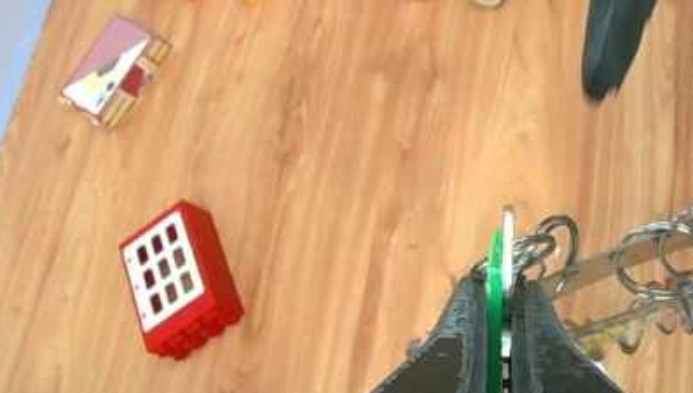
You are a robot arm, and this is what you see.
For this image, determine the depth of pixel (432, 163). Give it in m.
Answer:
0.532 metres.
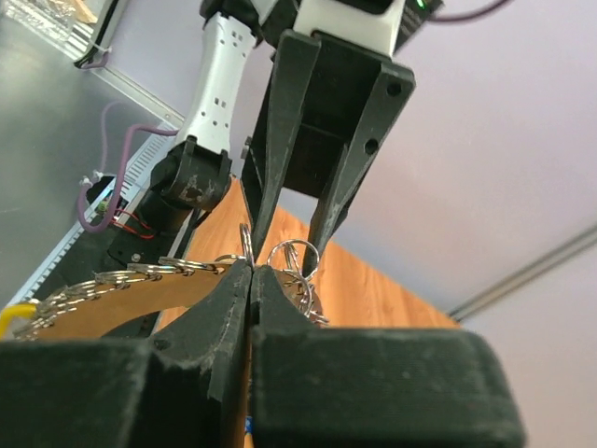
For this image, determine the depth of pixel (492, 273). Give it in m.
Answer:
0.972 metres.
